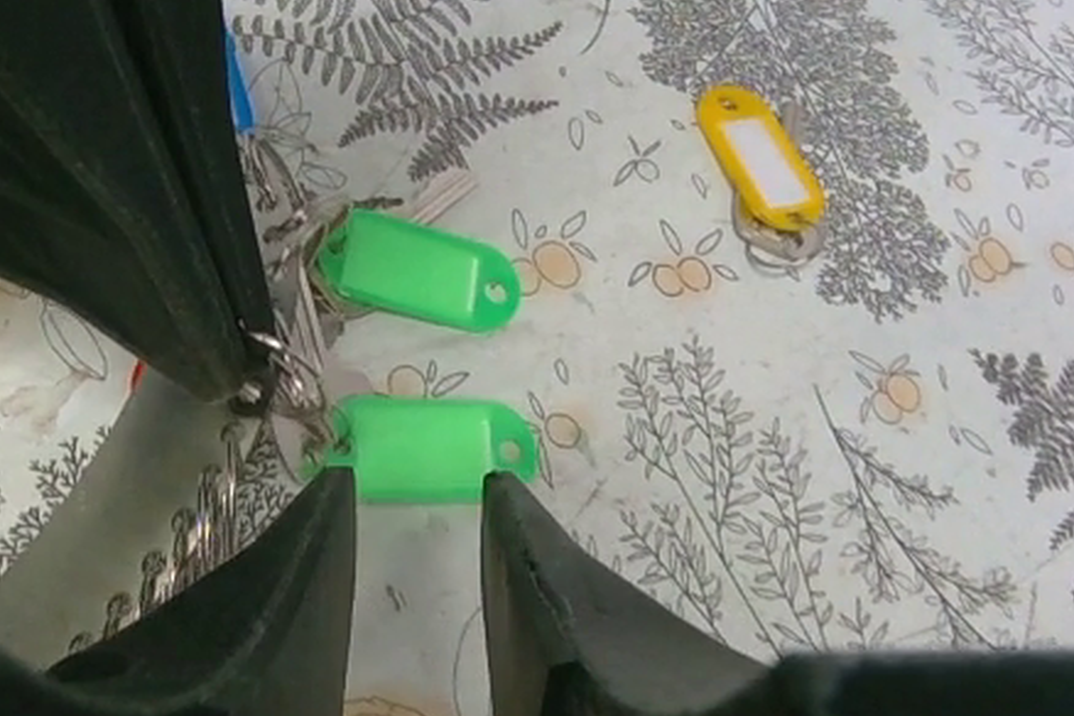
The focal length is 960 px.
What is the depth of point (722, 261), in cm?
24.4
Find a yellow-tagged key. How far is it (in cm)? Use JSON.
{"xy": [768, 175], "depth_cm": 25.3}
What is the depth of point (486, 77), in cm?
25.1
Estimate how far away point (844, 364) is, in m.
0.24
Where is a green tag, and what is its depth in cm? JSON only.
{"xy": [408, 268], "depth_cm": 21.7}
